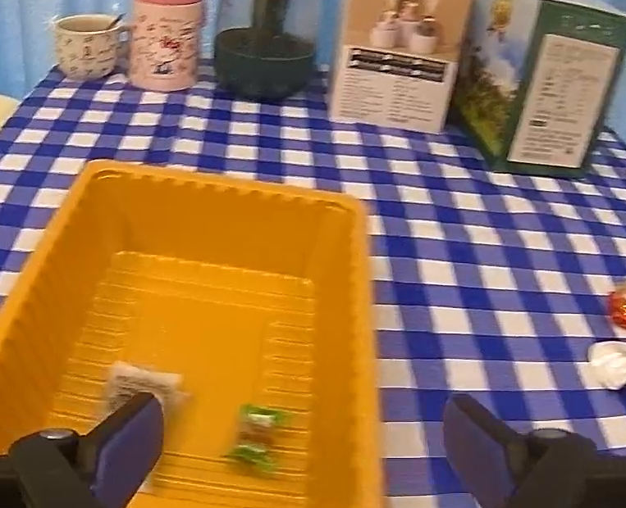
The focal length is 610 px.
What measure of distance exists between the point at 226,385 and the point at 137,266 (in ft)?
0.431

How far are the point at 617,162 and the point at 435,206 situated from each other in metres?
0.339

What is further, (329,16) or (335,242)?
(329,16)

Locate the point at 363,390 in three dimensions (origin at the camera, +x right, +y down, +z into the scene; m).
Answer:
(0.027, 0.072, 0.319)

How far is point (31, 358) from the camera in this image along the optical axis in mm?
331

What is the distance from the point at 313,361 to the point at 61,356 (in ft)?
0.549

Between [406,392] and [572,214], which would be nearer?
[406,392]

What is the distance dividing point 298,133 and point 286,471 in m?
0.417

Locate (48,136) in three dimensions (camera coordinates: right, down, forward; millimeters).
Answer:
(-276, -123, 590)

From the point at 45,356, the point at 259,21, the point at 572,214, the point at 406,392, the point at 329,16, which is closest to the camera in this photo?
the point at 45,356

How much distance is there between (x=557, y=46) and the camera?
22.44 inches

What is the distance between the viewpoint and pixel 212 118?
666 mm

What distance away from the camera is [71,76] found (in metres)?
0.698

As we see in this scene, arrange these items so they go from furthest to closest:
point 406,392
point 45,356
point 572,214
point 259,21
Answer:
1. point 259,21
2. point 572,214
3. point 406,392
4. point 45,356

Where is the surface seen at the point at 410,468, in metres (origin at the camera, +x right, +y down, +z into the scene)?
(0.060, 0.132, 0.357)

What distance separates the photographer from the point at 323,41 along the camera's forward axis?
0.803 metres

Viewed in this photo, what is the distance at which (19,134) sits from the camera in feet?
1.912

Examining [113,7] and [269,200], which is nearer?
[269,200]

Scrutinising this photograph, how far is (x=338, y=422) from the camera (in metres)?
0.326

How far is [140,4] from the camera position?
2.160ft

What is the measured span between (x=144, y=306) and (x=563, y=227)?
16.37 inches

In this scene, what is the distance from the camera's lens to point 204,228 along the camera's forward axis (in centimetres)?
46.0

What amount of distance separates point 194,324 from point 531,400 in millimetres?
247
